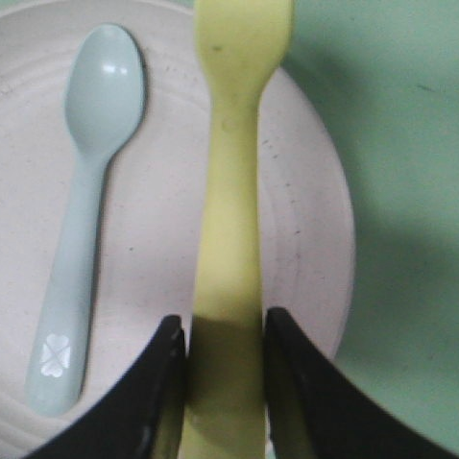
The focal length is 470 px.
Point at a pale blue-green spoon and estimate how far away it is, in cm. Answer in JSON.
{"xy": [105, 91], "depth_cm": 20.6}
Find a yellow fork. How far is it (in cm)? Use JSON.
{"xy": [241, 37], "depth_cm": 11.7}
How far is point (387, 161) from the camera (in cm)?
20.6
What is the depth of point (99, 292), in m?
0.202
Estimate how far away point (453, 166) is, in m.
0.205
